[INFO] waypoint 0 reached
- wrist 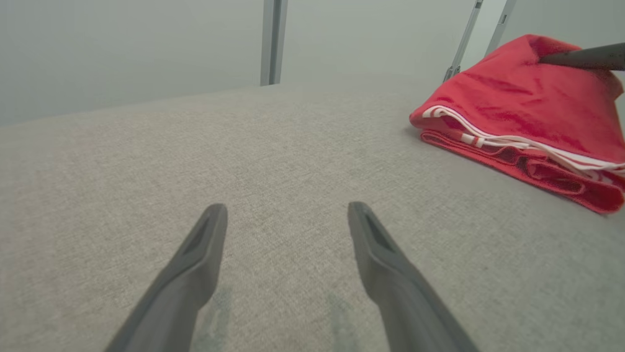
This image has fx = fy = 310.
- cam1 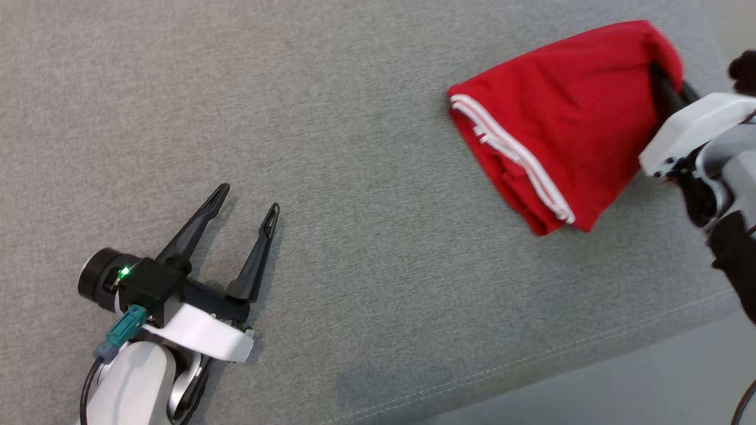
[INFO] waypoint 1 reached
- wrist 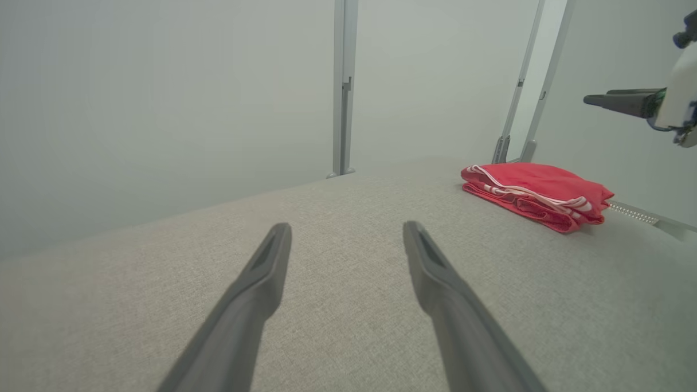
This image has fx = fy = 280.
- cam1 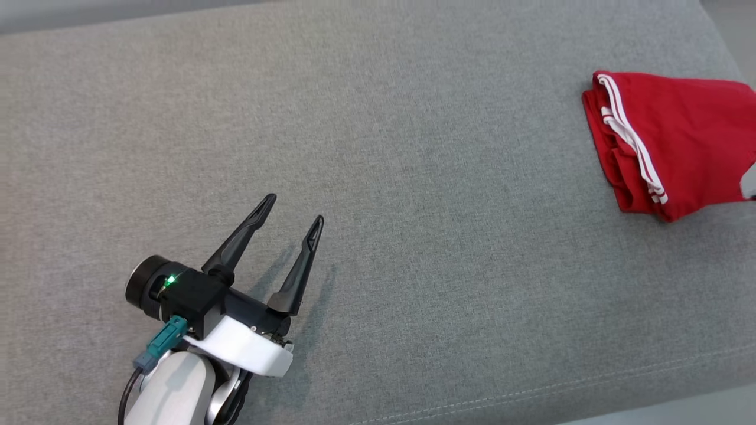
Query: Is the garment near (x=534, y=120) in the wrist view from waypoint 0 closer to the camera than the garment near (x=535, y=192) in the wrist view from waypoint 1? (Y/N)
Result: Y.
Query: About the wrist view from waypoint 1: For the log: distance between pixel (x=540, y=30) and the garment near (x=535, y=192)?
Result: Roughly 47.8 in.
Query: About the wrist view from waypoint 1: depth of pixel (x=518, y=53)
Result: Roughly 47.3 in.
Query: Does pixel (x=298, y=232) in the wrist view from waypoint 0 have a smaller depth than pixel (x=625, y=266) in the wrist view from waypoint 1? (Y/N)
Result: Y.
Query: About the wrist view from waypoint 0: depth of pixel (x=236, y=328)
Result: Roughly 4.5 in.
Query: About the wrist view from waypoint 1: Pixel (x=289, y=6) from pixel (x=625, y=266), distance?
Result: Roughly 28.4 in.
